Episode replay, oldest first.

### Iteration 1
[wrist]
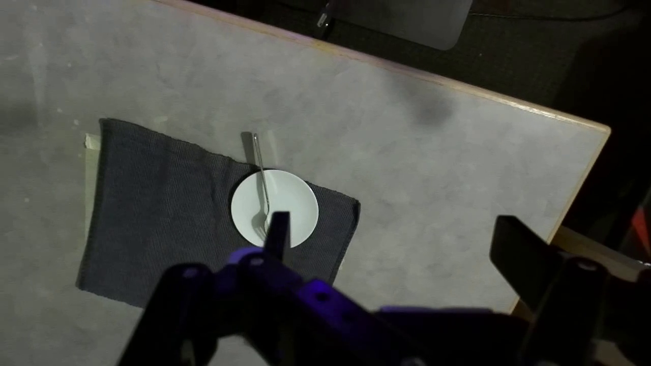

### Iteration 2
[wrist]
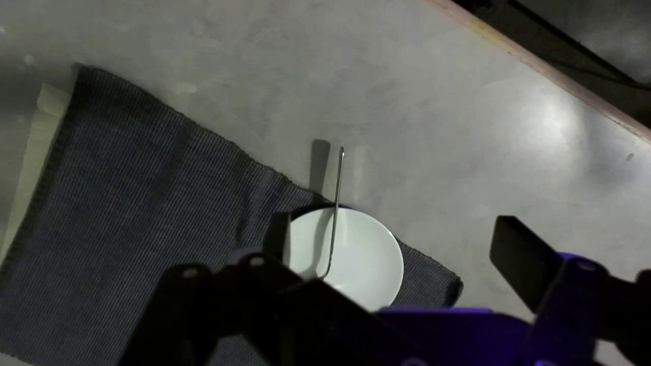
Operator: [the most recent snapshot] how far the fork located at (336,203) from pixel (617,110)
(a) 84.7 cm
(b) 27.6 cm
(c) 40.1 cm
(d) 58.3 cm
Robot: (b)
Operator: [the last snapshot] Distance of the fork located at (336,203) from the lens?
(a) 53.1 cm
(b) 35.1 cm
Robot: (b)
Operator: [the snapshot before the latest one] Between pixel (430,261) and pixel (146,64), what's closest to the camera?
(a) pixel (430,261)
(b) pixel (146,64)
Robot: (b)
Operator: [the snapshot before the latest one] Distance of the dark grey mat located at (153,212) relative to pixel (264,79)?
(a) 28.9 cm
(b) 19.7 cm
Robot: (a)
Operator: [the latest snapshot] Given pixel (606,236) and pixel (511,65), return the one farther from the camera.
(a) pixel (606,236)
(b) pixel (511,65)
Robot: (a)
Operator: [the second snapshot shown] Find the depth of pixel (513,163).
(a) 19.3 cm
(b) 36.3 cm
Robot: (b)
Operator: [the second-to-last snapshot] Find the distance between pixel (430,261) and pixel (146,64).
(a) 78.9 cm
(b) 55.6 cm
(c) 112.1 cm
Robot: (b)
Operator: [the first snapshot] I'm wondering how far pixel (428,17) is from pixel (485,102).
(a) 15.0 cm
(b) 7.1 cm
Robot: (a)
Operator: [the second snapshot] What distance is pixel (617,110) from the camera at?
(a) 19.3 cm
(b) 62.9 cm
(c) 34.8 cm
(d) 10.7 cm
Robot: (c)
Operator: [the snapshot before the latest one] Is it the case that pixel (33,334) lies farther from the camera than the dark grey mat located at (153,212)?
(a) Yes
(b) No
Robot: (a)
